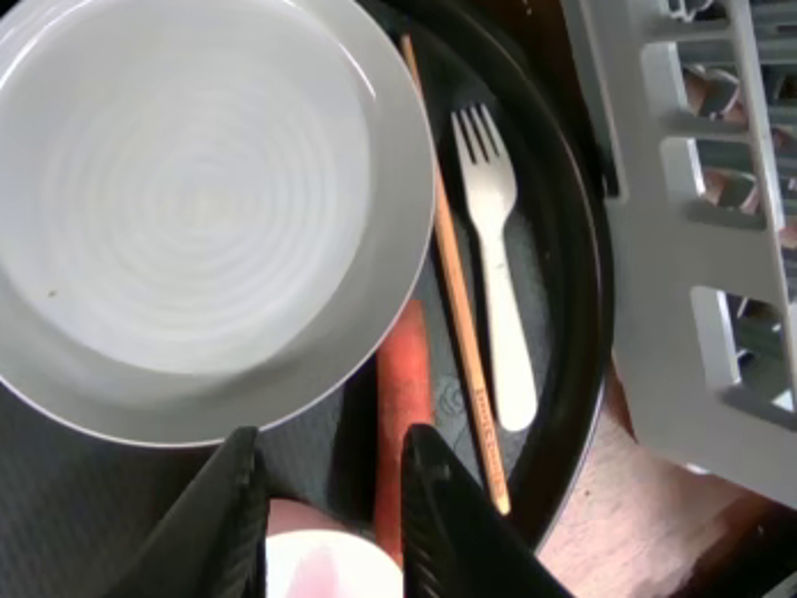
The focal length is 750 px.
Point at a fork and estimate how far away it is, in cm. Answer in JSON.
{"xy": [488, 179], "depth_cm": 32.8}
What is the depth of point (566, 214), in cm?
35.0
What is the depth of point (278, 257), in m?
0.305
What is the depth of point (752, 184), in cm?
29.2
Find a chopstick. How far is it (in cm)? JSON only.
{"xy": [484, 425], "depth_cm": 35.6}
